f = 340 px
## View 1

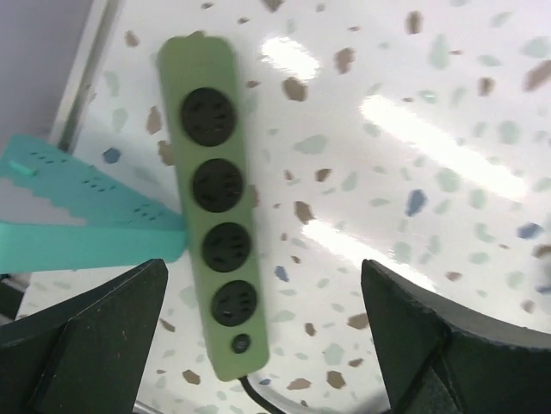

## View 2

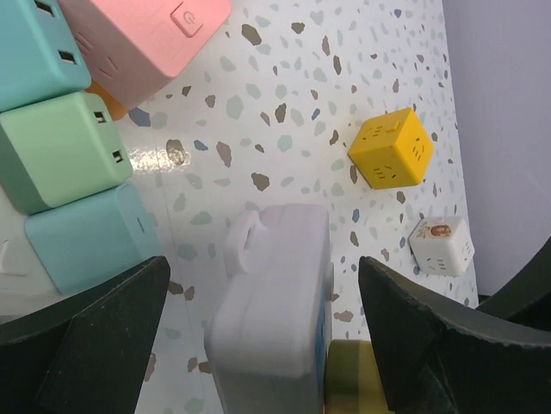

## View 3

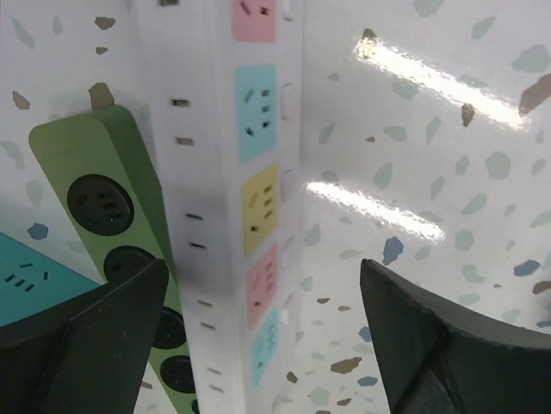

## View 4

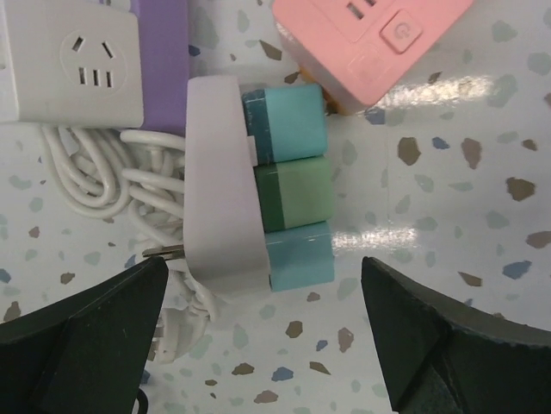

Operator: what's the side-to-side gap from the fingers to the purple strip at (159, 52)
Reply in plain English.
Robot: The TCP must translate sideways to align with the purple strip at (159, 52), by 5.9 cm left.
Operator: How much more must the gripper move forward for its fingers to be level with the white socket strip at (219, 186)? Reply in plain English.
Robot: The forward offset of the white socket strip at (219, 186) from the gripper's fingertips along the gripper's pointing direction is 2.0 cm.
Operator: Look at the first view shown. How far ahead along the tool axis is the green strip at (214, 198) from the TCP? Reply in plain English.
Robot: Measured along the approach axis, the fingertips are short of the green strip at (214, 198) by 7.2 cm.
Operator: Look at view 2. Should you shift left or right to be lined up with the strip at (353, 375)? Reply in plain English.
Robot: Aligning the TCP with the strip at (353, 375) requires a shift to the right.
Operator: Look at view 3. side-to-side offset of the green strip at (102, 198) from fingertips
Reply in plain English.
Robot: Measured left/right from the fingertips, the green strip at (102, 198) sits 8.8 cm left.
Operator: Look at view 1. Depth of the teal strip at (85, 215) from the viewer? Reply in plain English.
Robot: Relative to the camera, the teal strip at (85, 215) sits at a depth of 20.4 cm.
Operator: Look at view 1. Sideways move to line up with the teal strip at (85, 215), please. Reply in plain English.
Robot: The left-right offset of the teal strip at (85, 215) with respect to the end effector is 11.1 cm left.
